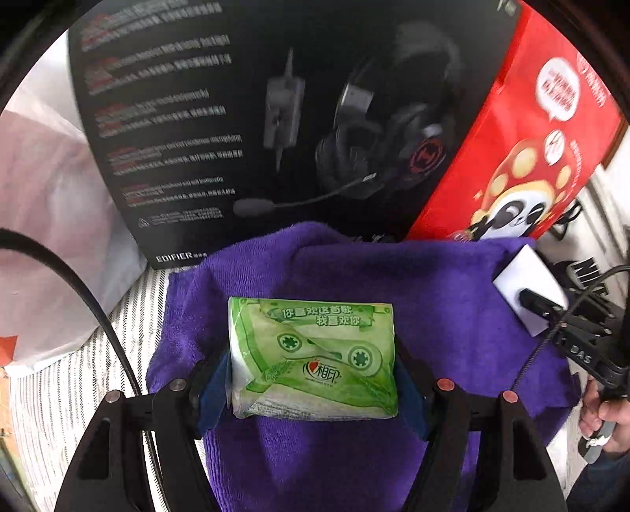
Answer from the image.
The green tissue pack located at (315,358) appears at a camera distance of 88 mm.
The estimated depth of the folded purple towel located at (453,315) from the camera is 178 mm.
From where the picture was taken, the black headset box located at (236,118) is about 85 mm away.
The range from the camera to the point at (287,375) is 86 mm.
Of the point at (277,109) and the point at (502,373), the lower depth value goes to the point at (277,109).
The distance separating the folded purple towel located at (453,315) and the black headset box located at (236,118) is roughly 206 mm.
